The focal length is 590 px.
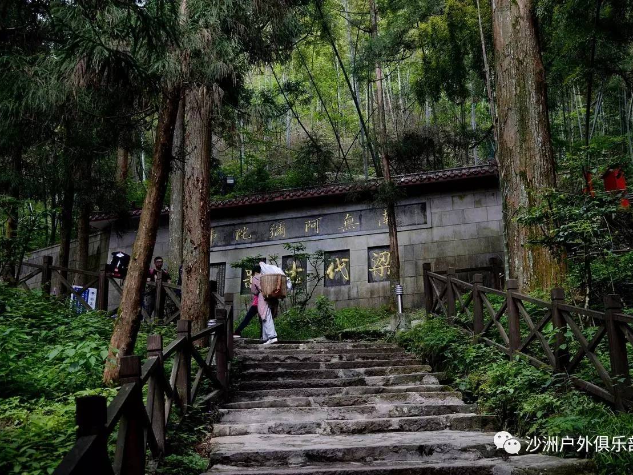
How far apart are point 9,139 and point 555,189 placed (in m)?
8.35

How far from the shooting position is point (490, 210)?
14.2 m

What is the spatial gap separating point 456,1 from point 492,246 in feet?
18.3

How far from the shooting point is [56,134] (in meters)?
10.4

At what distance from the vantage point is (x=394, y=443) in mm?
4929

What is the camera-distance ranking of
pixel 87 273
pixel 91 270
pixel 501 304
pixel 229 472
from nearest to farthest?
pixel 229 472, pixel 501 304, pixel 87 273, pixel 91 270

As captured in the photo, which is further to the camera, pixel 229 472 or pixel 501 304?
pixel 501 304

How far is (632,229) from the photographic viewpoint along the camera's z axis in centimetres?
1124

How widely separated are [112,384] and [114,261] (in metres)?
7.36

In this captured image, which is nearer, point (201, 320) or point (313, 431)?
point (313, 431)

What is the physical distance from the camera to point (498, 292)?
7.11 metres

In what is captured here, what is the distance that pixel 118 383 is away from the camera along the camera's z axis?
229 inches

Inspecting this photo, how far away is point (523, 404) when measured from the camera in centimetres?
530

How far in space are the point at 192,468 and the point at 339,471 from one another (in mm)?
1167

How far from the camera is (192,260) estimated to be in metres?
8.82

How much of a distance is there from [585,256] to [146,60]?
5262mm

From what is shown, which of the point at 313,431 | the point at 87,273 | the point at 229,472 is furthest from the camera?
the point at 87,273

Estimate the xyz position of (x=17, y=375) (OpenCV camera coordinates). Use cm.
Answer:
(-286, 132, 570)

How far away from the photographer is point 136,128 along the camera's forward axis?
861 cm

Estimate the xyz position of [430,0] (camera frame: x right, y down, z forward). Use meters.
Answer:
(2.74, -5.71, 14.20)

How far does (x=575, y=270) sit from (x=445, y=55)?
686 centimetres

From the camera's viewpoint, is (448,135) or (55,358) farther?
(448,135)

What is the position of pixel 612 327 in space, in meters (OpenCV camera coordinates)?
(2.52, 0.76, 5.00)
